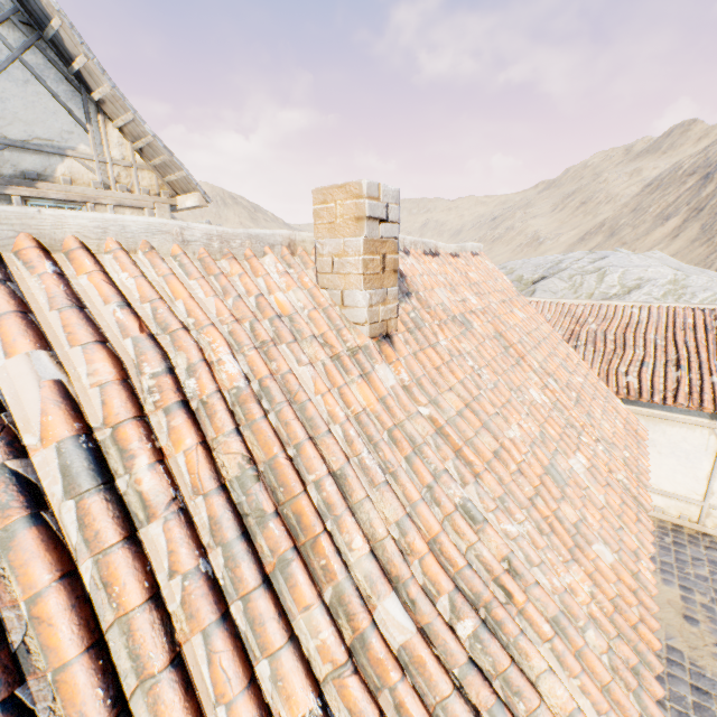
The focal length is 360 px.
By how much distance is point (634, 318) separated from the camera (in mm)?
9484

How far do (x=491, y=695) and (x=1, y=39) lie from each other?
9481mm

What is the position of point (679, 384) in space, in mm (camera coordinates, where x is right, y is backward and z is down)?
(6418, -7168, 526)

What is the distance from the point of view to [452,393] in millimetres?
3152

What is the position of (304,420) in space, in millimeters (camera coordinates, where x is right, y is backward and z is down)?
(-322, -2125, 369)

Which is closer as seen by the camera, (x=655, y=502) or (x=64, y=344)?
(x=64, y=344)

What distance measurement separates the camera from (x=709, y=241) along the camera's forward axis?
36.6 m

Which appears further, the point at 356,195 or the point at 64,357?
the point at 356,195

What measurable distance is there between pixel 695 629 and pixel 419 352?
7.02m

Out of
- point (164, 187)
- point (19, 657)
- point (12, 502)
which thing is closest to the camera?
point (19, 657)

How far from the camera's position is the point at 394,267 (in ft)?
10.3

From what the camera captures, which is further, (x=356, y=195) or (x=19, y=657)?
(x=356, y=195)

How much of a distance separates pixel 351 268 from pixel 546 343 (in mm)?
4239

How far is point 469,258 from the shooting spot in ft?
20.3

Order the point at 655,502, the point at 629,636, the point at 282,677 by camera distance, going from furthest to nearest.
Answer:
1. the point at 655,502
2. the point at 629,636
3. the point at 282,677

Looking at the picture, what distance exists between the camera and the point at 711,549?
24.0 ft

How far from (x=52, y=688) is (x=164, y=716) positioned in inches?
13.0

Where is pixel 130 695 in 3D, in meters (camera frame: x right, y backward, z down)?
(-0.71, -1.11, 1.04)

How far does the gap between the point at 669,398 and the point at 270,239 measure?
26.6ft

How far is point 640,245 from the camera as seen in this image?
44.9m

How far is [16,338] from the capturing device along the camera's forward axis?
147 centimetres

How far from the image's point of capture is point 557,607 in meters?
2.29

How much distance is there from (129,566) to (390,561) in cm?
120
